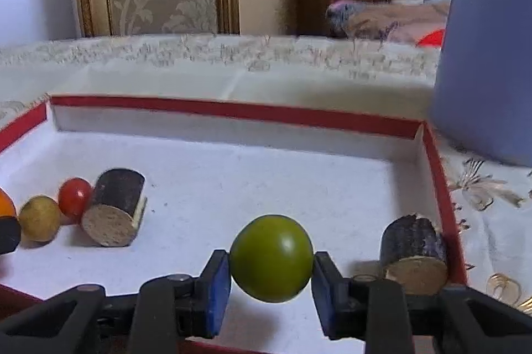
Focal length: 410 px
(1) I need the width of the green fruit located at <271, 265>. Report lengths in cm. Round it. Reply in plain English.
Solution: Somewhere near 3 centimeters.
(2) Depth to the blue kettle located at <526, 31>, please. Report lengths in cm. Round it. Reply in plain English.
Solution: Estimated at 26 centimeters.
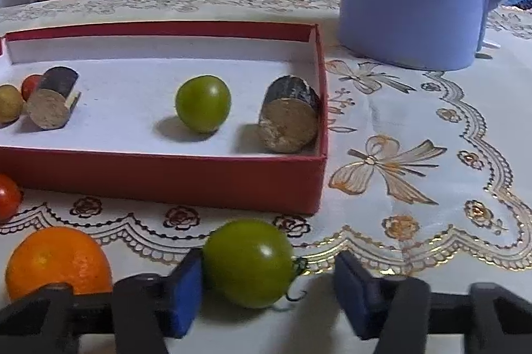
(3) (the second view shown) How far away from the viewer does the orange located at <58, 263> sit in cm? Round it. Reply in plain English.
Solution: It's about 13 centimeters away.
